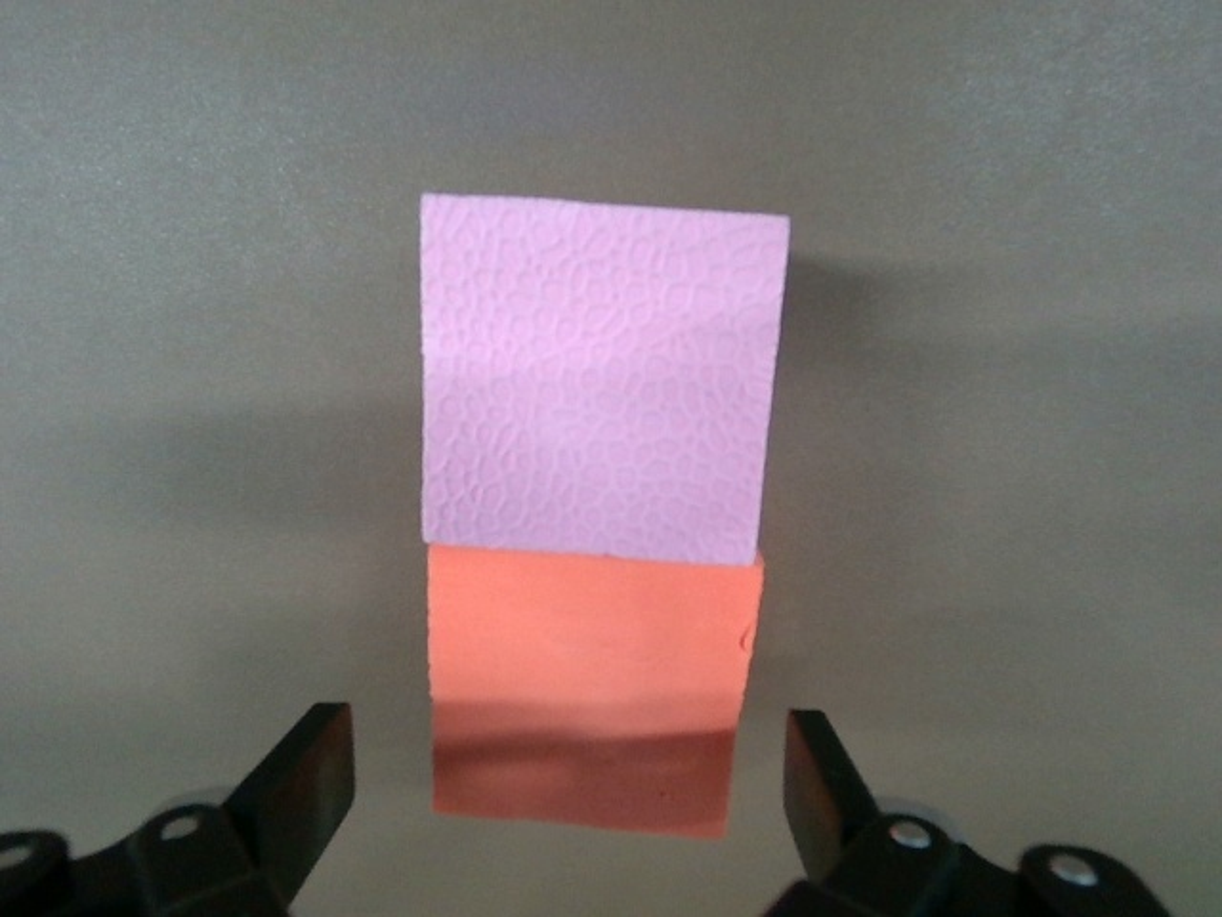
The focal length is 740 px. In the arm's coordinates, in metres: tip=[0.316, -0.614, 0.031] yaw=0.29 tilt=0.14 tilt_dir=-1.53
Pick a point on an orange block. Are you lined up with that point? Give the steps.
Orange block: pixel (589, 698)
Spot straight below the gripper: (570, 746)
Offset right in the image ≈ 0.007 m
Offset up in the image ≈ 0.023 m
Image right, in the arm's axes = (cos(yaw), sin(yaw)) = (cos(0.29), sin(0.29)) = (0.958, 0.286)
Image up, in the arm's axes = (-sin(yaw), cos(yaw)) = (-0.286, 0.958)
Move = offset right · image right + offset up · image up = 0.007 · (0.958, 0.286) + 0.023 · (-0.286, 0.958) = (0.000, 0.024) m
Target = tip + move = (0.316, -0.614) + (0.000, 0.024) = (0.316, -0.590) m
Distance to move = √(0.000² + 0.024²) = 0.024 m
Lined up (within 0.02 m)? 0.024 ≥ 0.02, so no
